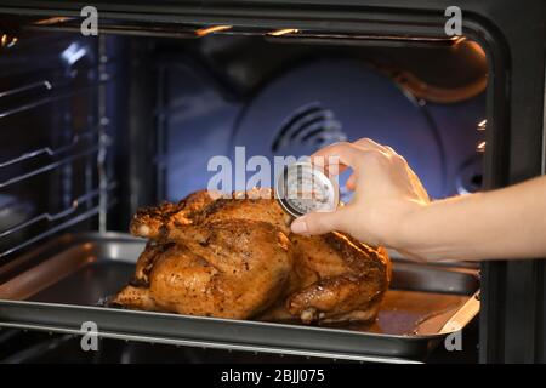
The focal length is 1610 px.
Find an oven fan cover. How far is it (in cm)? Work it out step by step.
Pixel: (340, 118)
Opposite edges: (248, 103), (437, 135)
Size in pixels = sqrt((437 - 248)^2 + (135 - 103)^2) = 192 px
Physical size: about 22.3 cm
Depth = focal length * physical size / size in pixels = 1610 * 22.3 / 192 = 187.0 cm
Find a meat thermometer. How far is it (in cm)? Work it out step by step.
Pixel: (306, 190)
Opposite edges: (276, 182), (339, 198)
Size in pixels = sqrt((339 - 276)^2 + (198 - 182)^2) = 65 px
Physical size: about 6.1 cm
Depth = focal length * physical size / size in pixels = 1610 * 6.1 / 65 = 151.1 cm
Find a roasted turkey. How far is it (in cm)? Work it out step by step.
Pixel: (249, 264)
Opposite edges: (142, 252), (387, 281)
Size in pixels = sqrt((387 - 142)^2 + (281 - 252)^2) = 247 px
Physical size: about 25.0 cm
Depth = focal length * physical size / size in pixels = 1610 * 25.0 / 247 = 163.0 cm
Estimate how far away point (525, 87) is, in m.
1.45
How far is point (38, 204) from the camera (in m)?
1.85
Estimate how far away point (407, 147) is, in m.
1.85
